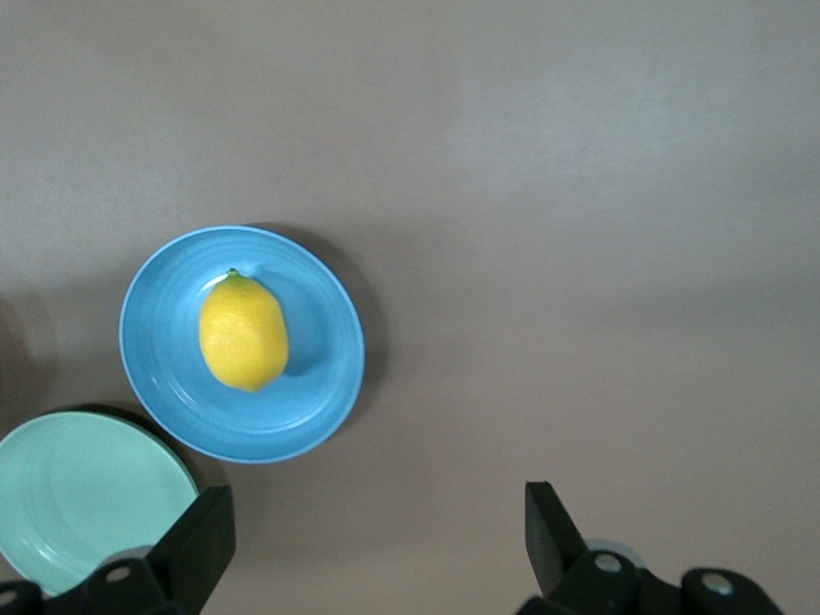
Q1. Holding which one near the lens would still let the robot see more of the scene, the blue plate @ 274,423 or the lemon?
(A) the blue plate
(B) the lemon
A1. (B) the lemon

Q2. If a slot were just wide enough for the blue plate @ 274,423 to pass through, could the lemon pass through it too?
(A) no
(B) yes
A2. (B) yes

Q3. If the camera had to face away from the lemon, which way would it rotate, left or right?
(A) left
(B) right
A3. (B) right

Q4. Sorting detections by x ascending, would the lemon come before or after an object sitting exactly at the image centre?
(A) before
(B) after
A4. (A) before

